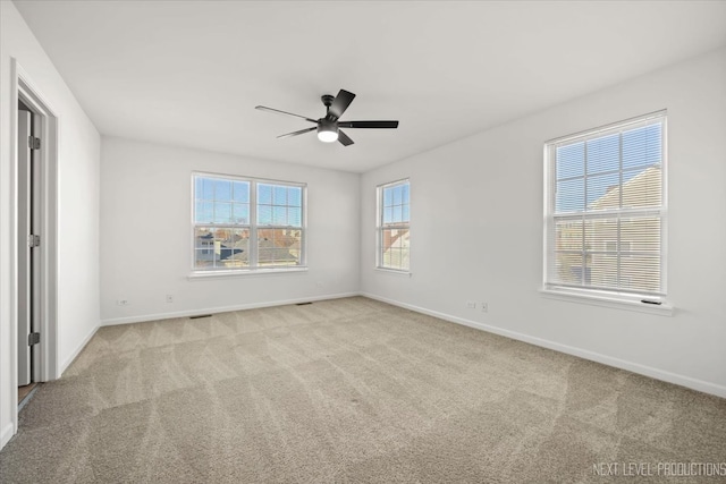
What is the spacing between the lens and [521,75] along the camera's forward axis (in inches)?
112

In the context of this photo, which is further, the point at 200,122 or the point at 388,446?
the point at 200,122

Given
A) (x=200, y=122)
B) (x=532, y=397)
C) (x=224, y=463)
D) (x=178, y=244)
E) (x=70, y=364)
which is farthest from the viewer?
(x=178, y=244)

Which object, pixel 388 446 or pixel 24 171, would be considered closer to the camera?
pixel 388 446

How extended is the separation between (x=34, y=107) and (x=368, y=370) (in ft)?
11.9

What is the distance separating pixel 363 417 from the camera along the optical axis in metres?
2.17

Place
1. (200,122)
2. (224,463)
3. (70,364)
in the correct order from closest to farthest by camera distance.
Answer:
(224,463), (70,364), (200,122)

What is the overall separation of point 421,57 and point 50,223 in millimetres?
3545

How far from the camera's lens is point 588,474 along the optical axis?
5.42 feet

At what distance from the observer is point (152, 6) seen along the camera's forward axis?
6.65 feet

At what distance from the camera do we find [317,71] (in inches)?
109

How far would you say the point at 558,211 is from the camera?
355 centimetres

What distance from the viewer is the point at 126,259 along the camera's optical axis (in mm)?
4582

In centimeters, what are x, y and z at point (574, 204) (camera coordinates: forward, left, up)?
(341, -234, 41)

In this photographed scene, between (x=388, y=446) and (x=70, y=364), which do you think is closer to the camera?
(x=388, y=446)

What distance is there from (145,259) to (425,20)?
4.90 m

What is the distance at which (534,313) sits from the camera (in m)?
3.69

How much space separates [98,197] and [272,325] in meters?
3.02

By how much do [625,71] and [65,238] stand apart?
5.52 metres

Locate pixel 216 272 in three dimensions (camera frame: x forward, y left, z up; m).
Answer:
(5.27, 2.51, -0.52)

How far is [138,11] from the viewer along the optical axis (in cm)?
208

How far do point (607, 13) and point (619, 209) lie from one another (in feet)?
5.92

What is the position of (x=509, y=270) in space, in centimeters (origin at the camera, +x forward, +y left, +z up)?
(396, -189, -36)
